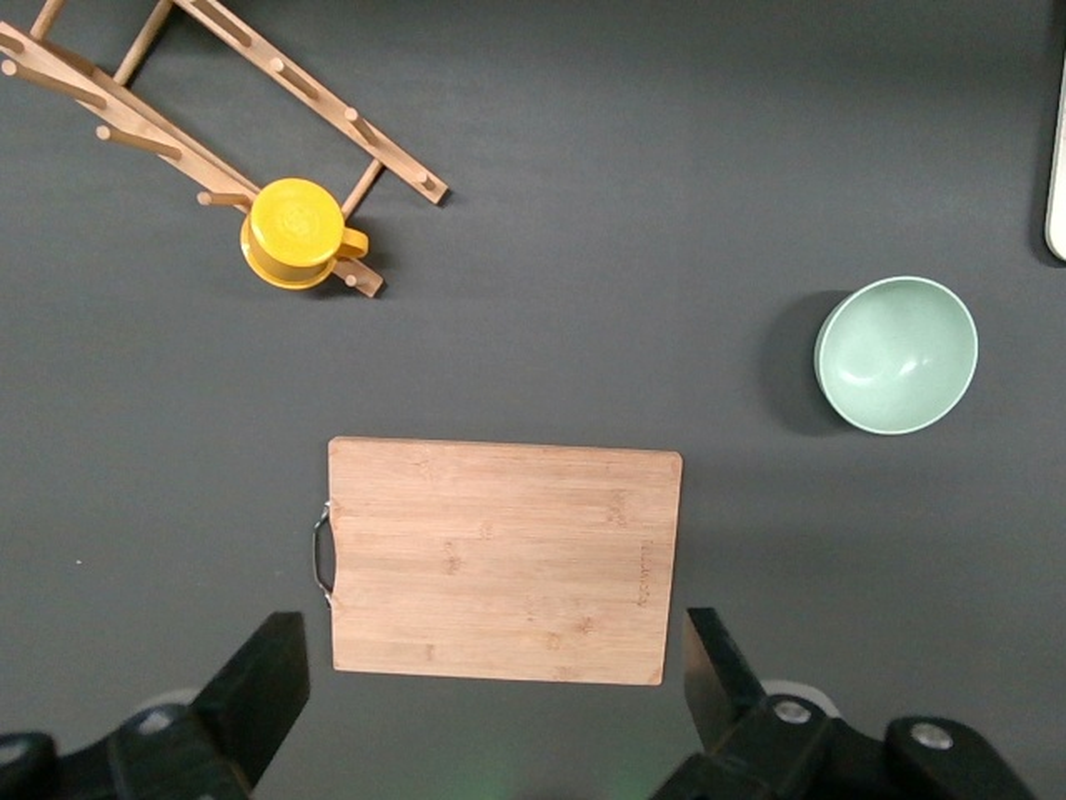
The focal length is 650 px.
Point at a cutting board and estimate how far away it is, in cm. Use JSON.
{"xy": [517, 562], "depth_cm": 62.2}
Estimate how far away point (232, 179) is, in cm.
51.7
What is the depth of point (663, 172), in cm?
56.6
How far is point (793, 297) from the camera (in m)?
0.585
